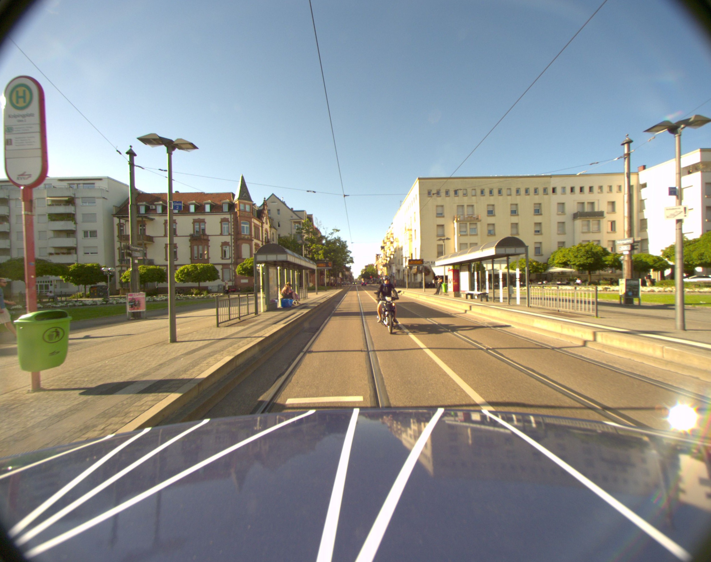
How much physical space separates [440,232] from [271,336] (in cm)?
4043

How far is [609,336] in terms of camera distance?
222 inches

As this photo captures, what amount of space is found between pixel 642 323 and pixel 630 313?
10.2 ft

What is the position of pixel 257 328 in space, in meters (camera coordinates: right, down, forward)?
(-3.09, 1.37, 7.77)

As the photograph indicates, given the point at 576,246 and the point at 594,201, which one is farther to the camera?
the point at 594,201

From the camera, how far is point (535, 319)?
26.2 feet

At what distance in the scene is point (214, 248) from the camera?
4225 cm

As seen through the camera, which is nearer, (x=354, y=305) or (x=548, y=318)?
(x=548, y=318)

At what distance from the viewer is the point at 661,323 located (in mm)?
7374

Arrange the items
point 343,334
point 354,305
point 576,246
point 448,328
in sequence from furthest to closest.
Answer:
point 576,246, point 354,305, point 448,328, point 343,334

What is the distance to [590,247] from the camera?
34664mm

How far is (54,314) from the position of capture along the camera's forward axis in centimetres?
1393

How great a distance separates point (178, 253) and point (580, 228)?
66973 millimetres

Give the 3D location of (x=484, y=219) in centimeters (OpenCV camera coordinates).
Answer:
(2123, -1071, 4160)

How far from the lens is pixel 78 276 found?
35.2 metres

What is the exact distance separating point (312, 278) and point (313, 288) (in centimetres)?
2439

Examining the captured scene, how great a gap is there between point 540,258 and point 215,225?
54793 millimetres

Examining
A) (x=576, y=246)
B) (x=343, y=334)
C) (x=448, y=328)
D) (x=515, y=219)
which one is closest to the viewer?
(x=343, y=334)

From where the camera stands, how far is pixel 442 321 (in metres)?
9.90

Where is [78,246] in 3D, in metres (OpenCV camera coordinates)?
(-46.97, -6.22, 42.15)

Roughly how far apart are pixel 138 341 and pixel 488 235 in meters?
45.7

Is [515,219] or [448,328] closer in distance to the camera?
[448,328]

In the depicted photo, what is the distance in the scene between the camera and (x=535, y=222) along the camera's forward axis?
41619 millimetres
